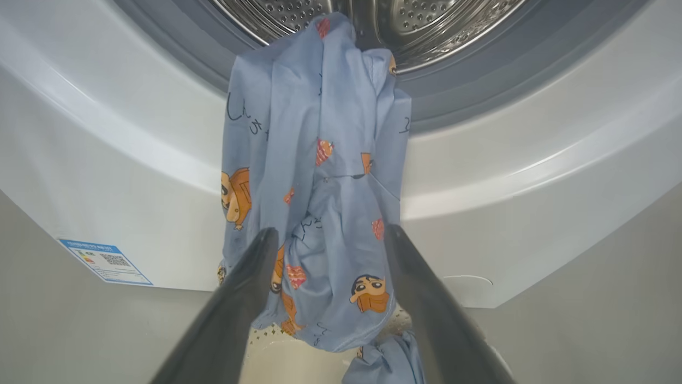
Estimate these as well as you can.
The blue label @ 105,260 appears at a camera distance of 12 inches.
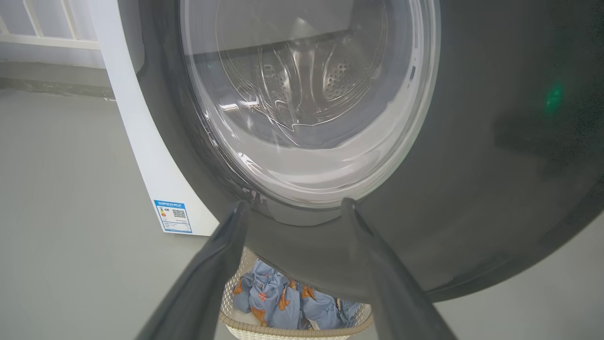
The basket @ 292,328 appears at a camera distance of 16 inches.
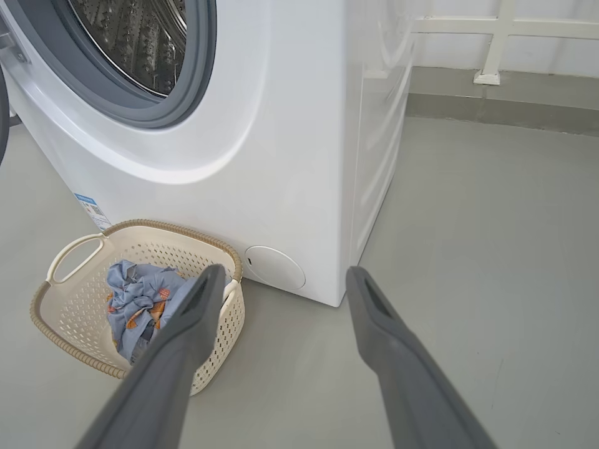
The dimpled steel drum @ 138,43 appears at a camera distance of 19 inches.
